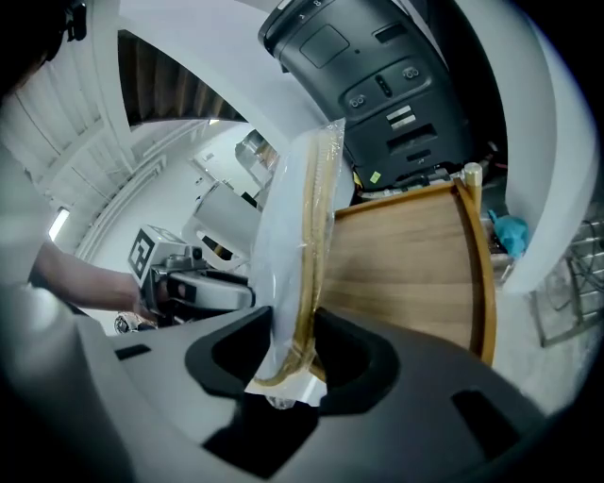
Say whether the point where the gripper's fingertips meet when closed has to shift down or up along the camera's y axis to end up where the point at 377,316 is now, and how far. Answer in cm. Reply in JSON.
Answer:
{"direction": "down", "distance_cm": 3.6}

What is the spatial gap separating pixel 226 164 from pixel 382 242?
11.517ft

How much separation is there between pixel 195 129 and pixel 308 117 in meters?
3.121

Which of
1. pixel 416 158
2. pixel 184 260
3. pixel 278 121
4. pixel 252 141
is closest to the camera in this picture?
pixel 184 260

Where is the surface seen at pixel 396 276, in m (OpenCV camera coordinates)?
(0.125, 0.045, 0.154)

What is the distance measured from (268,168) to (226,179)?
6.826 ft

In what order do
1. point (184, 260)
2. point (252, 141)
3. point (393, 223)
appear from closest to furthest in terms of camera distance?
point (184, 260) → point (393, 223) → point (252, 141)

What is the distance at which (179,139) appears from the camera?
6.626ft

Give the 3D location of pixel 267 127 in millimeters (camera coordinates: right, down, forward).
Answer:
(-126, -493, 519)

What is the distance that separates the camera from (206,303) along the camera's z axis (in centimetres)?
13.4

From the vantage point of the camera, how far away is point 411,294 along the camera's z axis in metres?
0.130

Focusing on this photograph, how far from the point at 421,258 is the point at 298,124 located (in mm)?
771

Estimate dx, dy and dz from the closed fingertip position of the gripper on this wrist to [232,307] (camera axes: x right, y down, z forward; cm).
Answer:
(-6.0, 1.7, 2.8)

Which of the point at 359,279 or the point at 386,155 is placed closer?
the point at 359,279

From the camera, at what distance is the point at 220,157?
2.692m

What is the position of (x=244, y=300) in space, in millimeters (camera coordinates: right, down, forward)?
(-54, 63, 140)

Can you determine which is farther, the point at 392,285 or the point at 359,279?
the point at 359,279

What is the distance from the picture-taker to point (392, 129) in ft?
1.312

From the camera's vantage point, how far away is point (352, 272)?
0.208 meters

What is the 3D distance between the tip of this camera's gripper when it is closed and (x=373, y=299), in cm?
11.9

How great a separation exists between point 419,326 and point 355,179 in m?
0.777

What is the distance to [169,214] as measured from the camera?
2.077 meters

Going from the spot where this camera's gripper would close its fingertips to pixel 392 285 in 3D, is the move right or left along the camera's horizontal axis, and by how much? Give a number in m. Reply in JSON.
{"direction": "right", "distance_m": 0.125}

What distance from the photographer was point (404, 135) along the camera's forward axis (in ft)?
1.305

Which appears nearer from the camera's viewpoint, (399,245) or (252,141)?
(399,245)

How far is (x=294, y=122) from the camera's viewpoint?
0.579 meters

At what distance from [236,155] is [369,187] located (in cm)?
176.3
